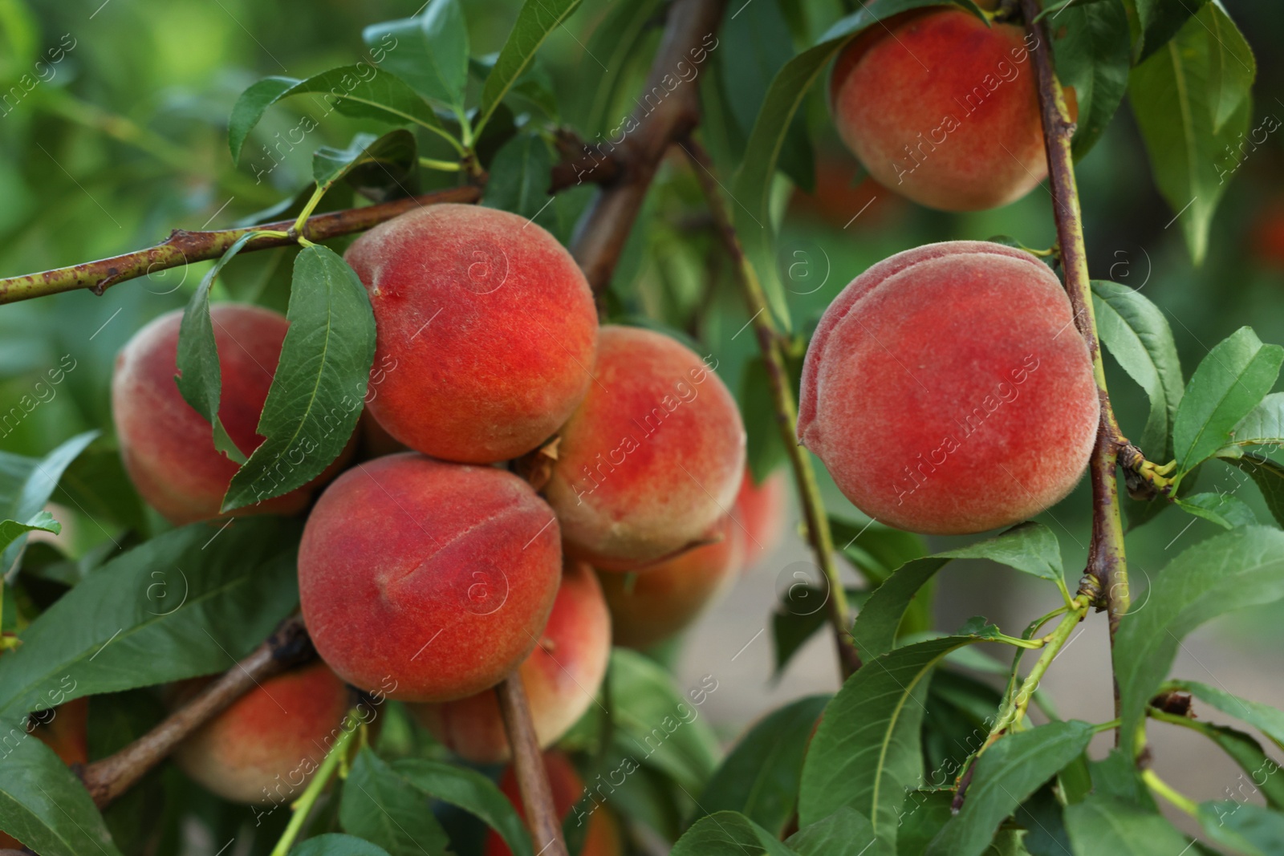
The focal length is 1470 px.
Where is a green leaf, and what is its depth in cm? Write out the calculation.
Pixel: (312, 380)
Edges: (276, 496), (346, 262)
Apparent span = √((346 - 276)² + (496 - 262)²) = 244 px
Actual span ≈ 5.8 cm
Distance from the camera = focal length × actual span / apparent span = 1470 × 5.8 / 244 = 34.9 cm
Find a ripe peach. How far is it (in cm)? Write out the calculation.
Pixel: (950, 391)
Edges: (802, 439), (1086, 346)
Apparent span = √((1086 - 802)² + (439 - 346)²) = 299 px
Actual span ≈ 6.8 cm
Distance from the camera = focal length × actual span / apparent span = 1470 × 6.8 / 299 = 33.4 cm
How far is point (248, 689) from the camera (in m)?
0.41
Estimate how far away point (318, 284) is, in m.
0.35
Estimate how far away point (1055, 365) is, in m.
0.33
